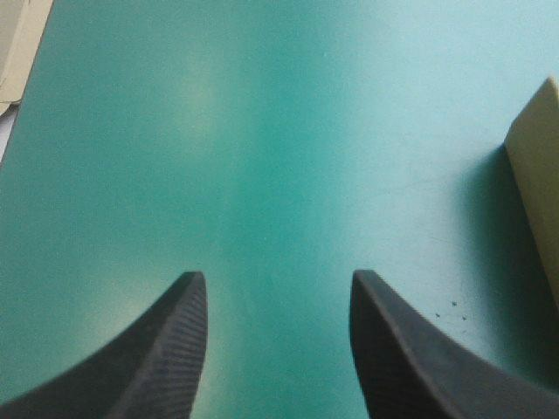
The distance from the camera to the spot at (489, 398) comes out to 0.06 m.
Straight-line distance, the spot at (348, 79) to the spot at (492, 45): 0.11 m.
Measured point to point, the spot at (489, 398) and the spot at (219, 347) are 0.25 m apart.
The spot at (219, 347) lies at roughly 0.29 m from the camera.
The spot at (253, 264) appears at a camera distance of 0.30 m.
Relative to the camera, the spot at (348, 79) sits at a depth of 0.34 m.
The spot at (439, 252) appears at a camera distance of 0.29 m.
